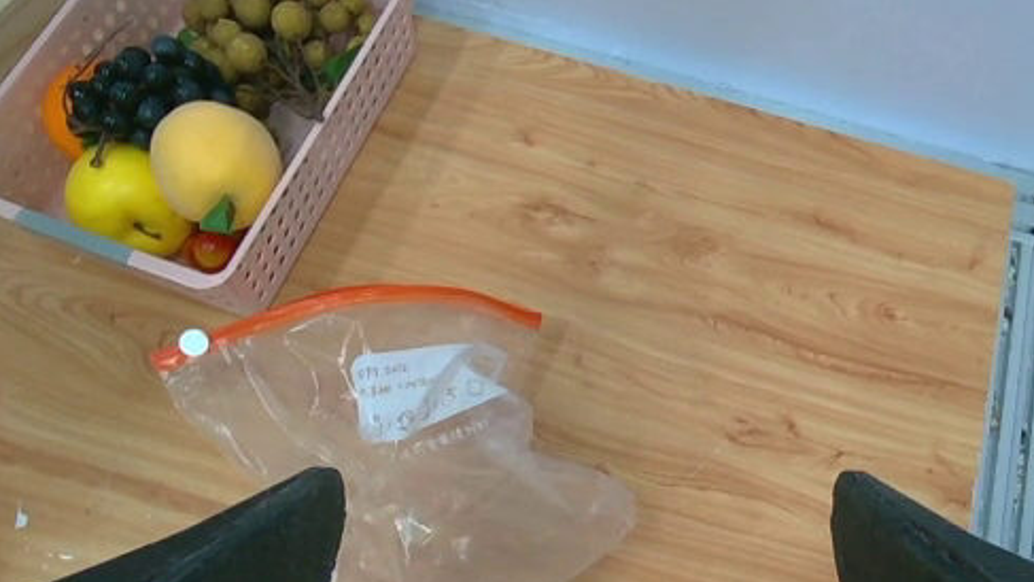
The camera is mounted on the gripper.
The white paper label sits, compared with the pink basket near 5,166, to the right in the photo.
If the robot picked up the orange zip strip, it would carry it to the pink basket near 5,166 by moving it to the left in the frame.
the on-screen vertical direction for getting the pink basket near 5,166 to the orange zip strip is down
